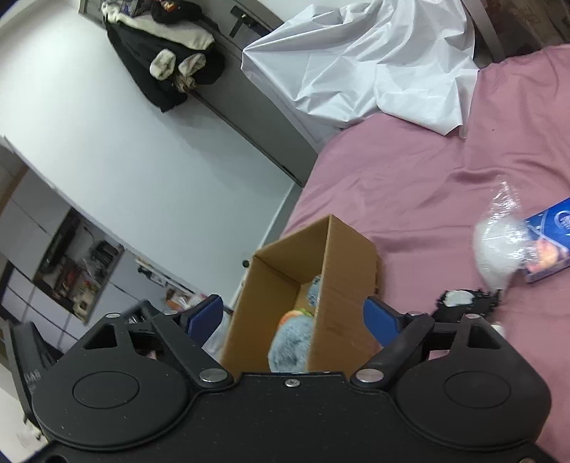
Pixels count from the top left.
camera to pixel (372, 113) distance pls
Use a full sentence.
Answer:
The image puts pixel (372, 113) at a depth of 52.9 cm.
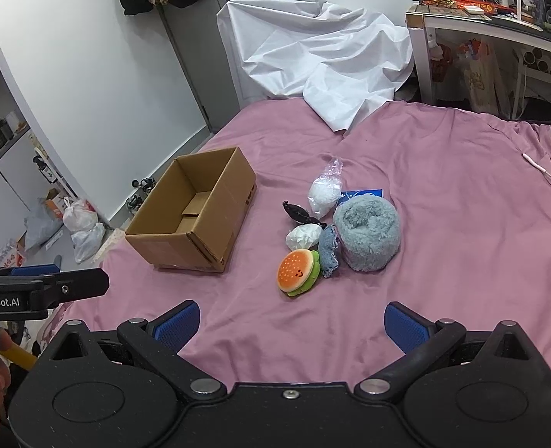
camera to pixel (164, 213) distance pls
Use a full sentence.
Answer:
The image puts pixel (164, 213) at a depth of 50.3 cm.
